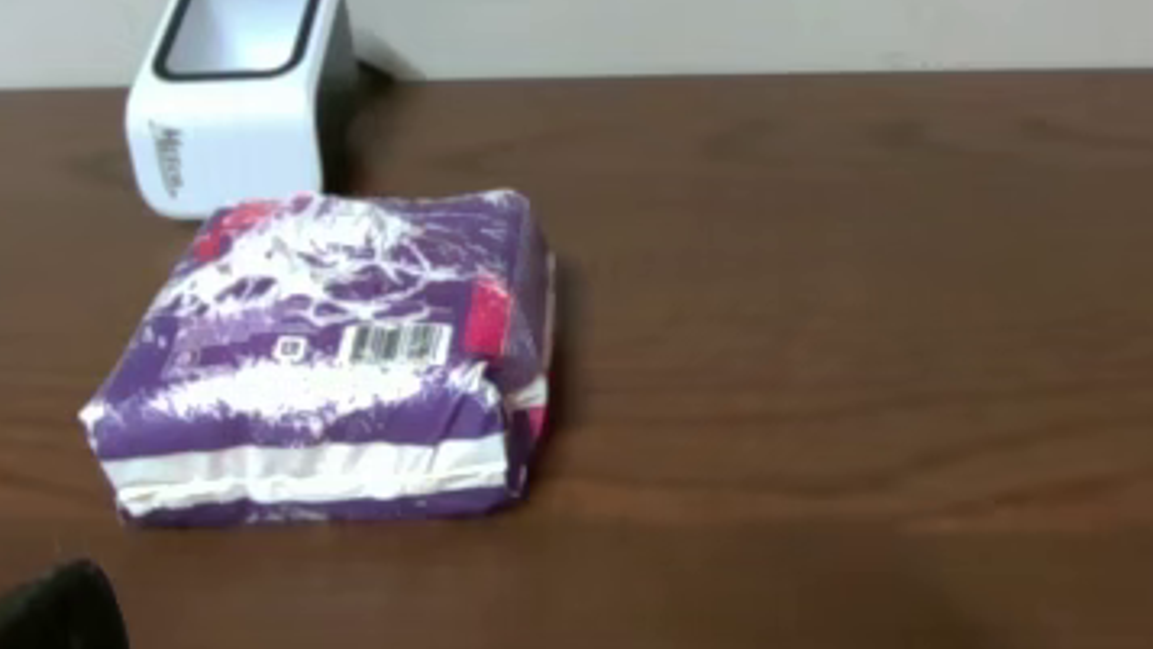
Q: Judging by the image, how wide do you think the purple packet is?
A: Approx. 13.0 centimeters
